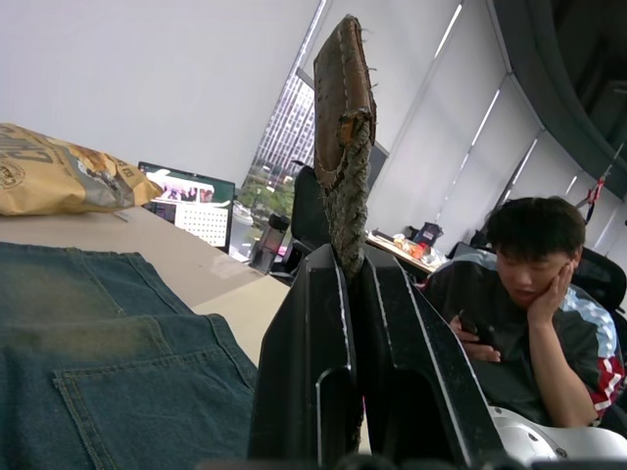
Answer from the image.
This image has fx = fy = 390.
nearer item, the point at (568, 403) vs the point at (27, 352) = the point at (27, 352)
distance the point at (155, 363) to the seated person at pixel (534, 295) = 0.828 metres
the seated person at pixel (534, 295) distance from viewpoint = 0.853 metres
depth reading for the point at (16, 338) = 0.262 metres
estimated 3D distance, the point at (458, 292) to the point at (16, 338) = 0.865 metres
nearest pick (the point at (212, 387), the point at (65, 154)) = the point at (212, 387)
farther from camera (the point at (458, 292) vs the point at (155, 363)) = the point at (458, 292)
